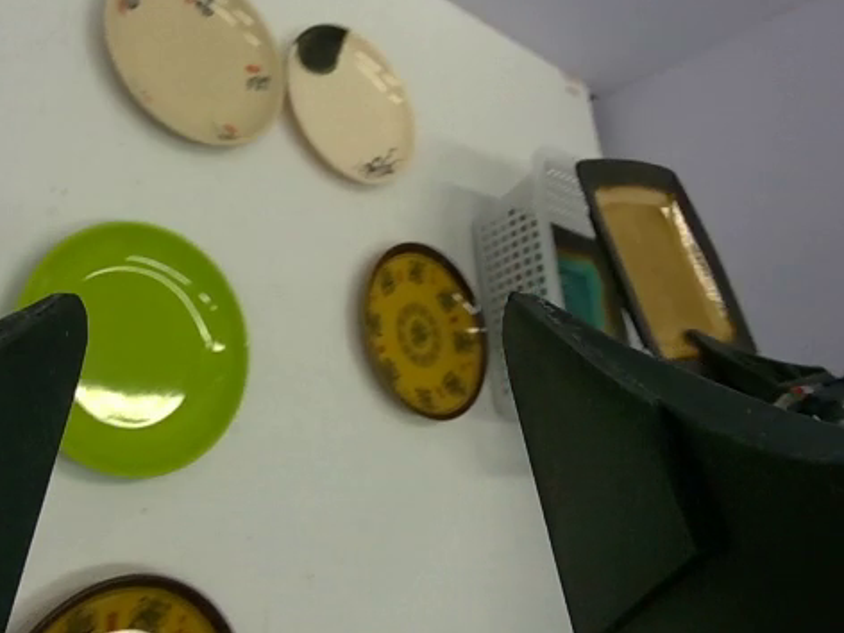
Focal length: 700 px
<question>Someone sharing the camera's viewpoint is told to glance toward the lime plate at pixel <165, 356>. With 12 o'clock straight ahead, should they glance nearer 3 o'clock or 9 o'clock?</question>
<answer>9 o'clock</answer>
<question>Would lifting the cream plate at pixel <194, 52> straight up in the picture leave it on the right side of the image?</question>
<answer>no</answer>
